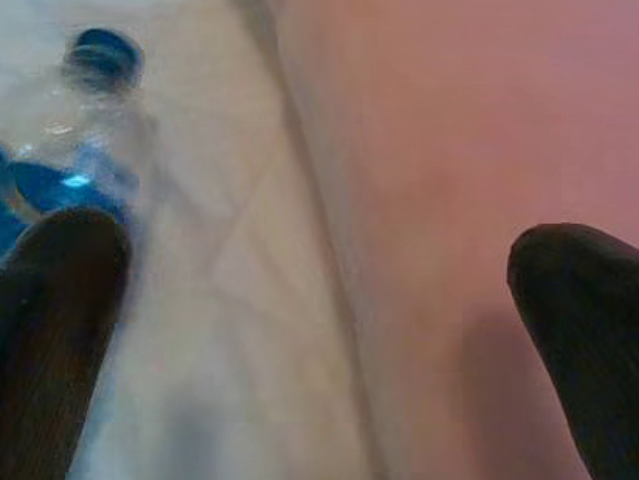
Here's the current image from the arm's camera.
### Give me the direct distance from the surface at (148, 358) to the surface at (30, 334). (Unit: m) Roughly is fine.
0.17

### Distance of the surface at (590, 317) from the lens (m)? Roughly is fine.
0.08

### The surface at (374, 328) — depth (m)? Roughly is fine.
0.18

### Depth of the surface at (507, 196) from the viewer (m)? Roughly is fine.
0.15

### Which one is more distant from the lens: the surface at (30, 334) or the surface at (148, 358)?
surface at (148, 358)

